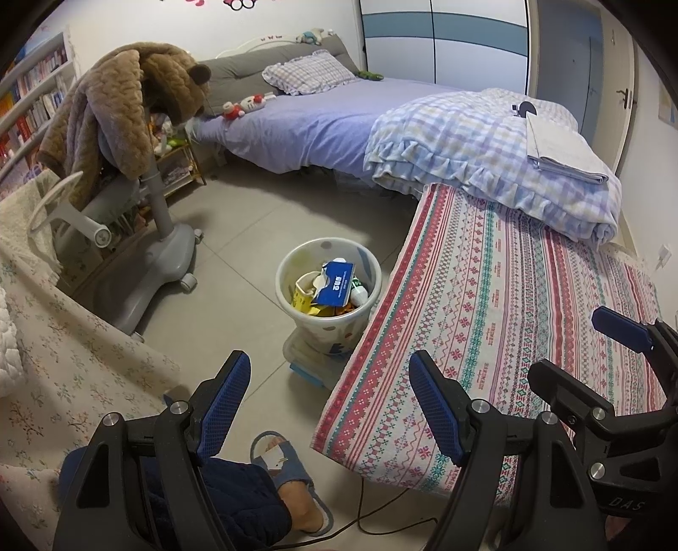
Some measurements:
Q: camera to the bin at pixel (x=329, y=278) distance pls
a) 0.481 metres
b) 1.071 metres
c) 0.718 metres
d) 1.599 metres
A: a
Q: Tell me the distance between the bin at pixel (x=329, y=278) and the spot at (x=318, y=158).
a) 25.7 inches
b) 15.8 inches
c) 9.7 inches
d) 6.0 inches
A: a
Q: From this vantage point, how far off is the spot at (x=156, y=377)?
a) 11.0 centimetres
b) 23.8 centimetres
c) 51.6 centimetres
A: c
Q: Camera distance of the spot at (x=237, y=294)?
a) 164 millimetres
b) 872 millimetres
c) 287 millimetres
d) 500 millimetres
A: b
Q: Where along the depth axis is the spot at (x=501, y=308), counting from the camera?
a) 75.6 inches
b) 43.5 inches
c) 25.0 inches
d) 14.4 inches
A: d
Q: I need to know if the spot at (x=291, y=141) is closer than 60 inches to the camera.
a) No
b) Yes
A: b
